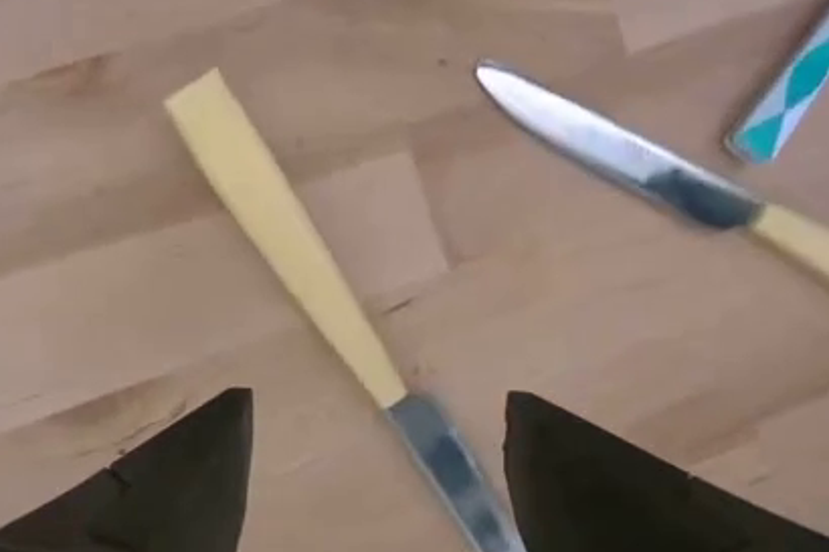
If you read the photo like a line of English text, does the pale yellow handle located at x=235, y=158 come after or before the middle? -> Before
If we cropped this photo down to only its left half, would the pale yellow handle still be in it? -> Yes
